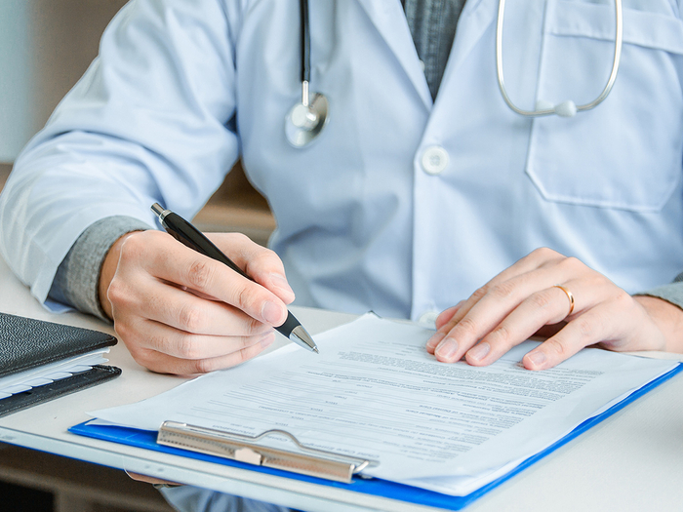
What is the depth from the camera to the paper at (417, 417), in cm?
82.3
